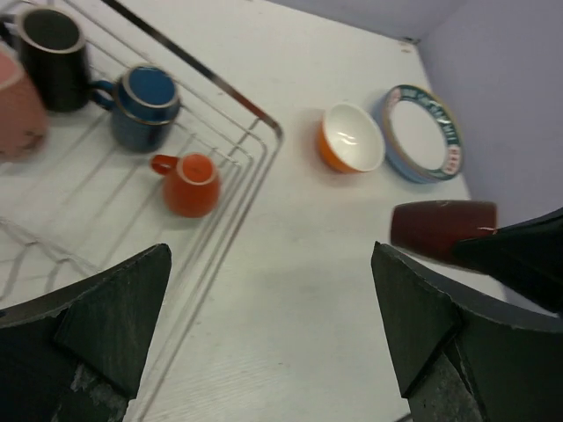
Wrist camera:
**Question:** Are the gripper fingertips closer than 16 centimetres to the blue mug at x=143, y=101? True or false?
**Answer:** false

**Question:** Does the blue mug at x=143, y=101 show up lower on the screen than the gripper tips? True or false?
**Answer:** false

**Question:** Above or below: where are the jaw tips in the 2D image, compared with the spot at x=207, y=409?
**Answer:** above

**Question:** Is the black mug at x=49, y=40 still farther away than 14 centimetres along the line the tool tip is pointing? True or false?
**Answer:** true

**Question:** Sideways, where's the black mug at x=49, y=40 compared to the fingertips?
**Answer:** left by 19.1 centimetres

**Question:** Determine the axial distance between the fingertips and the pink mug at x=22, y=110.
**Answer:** 16.6 centimetres

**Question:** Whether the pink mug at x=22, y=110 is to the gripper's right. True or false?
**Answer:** false

